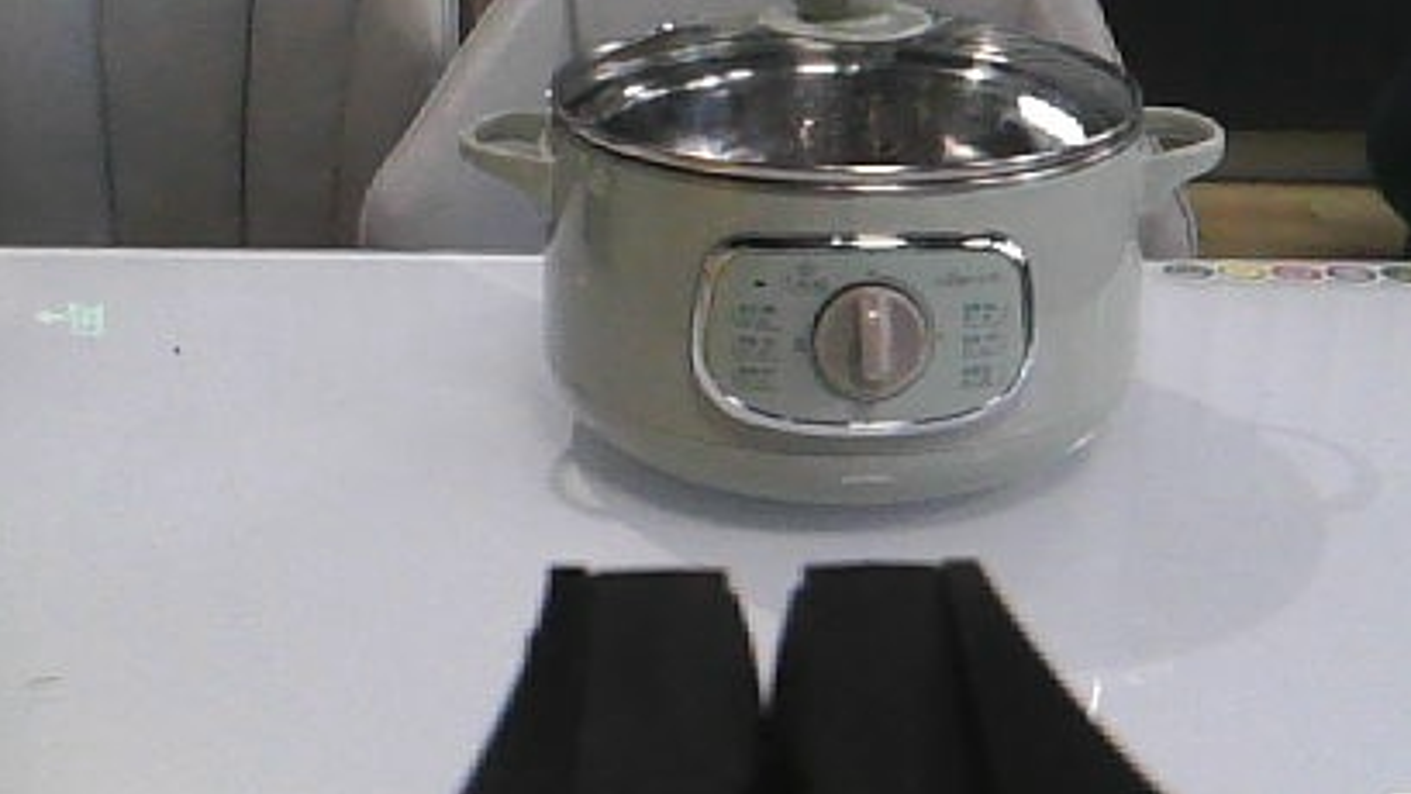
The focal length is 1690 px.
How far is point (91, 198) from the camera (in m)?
1.573
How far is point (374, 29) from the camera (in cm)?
144.4
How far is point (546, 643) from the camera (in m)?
0.110
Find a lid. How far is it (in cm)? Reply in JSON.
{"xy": [864, 91], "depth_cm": 63.5}
